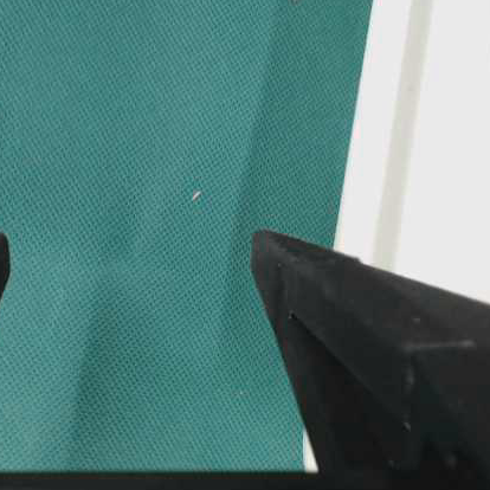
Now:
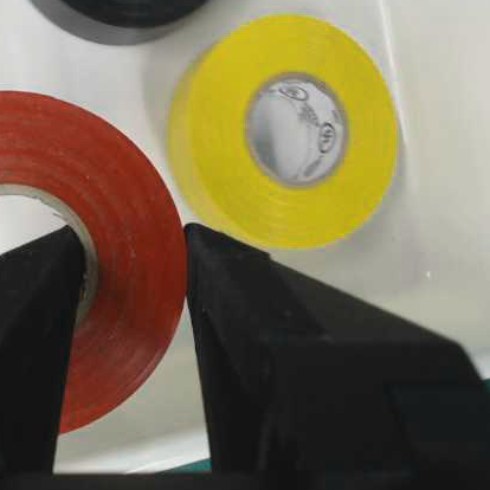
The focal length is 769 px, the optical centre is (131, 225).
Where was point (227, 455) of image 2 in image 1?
on the gripper
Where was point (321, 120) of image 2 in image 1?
out of view
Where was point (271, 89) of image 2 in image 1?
out of view
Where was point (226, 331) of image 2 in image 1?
on the gripper
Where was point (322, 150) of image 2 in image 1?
out of view
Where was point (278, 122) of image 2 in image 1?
out of view
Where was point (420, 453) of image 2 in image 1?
on the gripper
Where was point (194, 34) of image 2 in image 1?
out of view
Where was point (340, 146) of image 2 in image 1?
out of view
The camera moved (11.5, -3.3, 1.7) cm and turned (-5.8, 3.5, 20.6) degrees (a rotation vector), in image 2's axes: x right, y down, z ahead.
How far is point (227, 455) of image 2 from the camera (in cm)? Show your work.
Match in image 1: it moves with the camera, so can't triangulate
Depth ≈ 12.0 cm
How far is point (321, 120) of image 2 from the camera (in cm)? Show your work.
Match in image 1: out of view, so can't triangulate
Depth ≈ 25.3 cm
